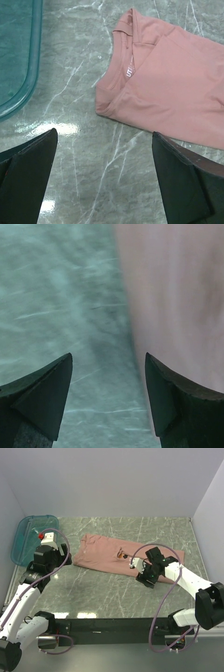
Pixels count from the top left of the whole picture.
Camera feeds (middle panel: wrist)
Q: In three-dimensional space, how far apart are the spot at pixel (x=139, y=393) and the shirt located at (x=194, y=303)?
[1] 65 millimeters
[2] 130 millimeters
A: 2
Q: If I'm looking through this camera, how far away is the spot at pixel (x=206, y=285)?
[1] 369 millimeters
[2] 542 millimeters
[3] 171 millimeters
[4] 251 millimeters
A: 3
Q: How far is it from the spot at pixel (x=206, y=285) over to the spot at pixel (x=48, y=432)?
[1] 174 millimeters
[2] 294 millimeters
A: 1
Q: What is the distance between the camera and the shirt located at (x=194, y=303)?
[1] 20 millimeters
[2] 41 millimeters
[3] 86 millimeters
[4] 179 millimeters
A: 4
